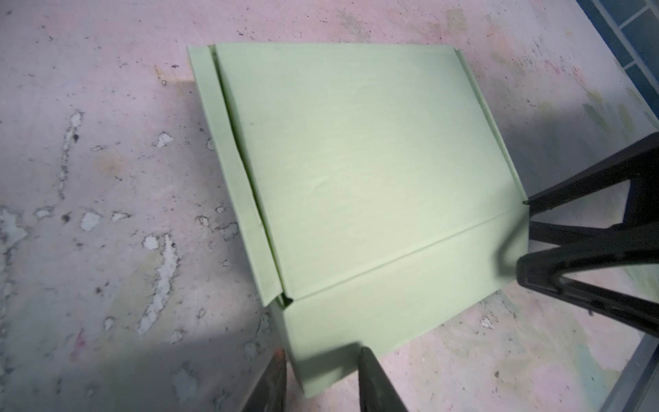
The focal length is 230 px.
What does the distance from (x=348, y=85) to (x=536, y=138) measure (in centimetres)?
24.6

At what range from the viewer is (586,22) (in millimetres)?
391

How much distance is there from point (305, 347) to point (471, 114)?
15.4cm

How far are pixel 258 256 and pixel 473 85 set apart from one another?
0.16 m

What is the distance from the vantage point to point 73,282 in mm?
96

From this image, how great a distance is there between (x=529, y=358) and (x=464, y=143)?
0.15 m

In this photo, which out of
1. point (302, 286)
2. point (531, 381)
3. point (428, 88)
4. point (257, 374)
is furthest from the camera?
point (531, 381)

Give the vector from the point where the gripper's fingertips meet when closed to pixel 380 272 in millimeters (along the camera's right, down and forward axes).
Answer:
(26, -32, 4)

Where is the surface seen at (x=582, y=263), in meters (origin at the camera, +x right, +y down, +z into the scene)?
(0.116, 0.016, 0.102)

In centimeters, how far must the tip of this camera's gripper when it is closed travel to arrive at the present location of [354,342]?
1.6

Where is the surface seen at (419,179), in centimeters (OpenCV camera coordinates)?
(5.0, -2.1, 11.6)

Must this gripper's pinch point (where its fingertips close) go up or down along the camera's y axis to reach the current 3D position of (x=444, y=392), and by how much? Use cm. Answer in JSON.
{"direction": "down", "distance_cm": 3.9}

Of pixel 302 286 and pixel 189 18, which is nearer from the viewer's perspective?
pixel 302 286

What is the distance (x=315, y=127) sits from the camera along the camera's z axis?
10.4 centimetres

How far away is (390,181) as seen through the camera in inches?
4.34

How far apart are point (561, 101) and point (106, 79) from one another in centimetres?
44.3

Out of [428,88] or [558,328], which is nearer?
[428,88]

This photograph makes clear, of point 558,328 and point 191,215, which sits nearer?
point 191,215

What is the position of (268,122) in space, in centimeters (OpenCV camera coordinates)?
(-2.2, -4.0, 9.7)

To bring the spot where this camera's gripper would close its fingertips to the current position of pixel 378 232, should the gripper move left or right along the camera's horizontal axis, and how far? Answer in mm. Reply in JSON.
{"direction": "right", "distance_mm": 26}

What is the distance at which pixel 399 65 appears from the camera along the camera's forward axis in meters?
0.13

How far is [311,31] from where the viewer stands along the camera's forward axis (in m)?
0.18

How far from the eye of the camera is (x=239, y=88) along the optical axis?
0.10 metres

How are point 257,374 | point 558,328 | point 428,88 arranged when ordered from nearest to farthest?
point 257,374
point 428,88
point 558,328

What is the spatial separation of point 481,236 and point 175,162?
0.543 ft

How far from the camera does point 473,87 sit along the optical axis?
0.15 meters

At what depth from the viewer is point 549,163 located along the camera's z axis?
0.24 metres
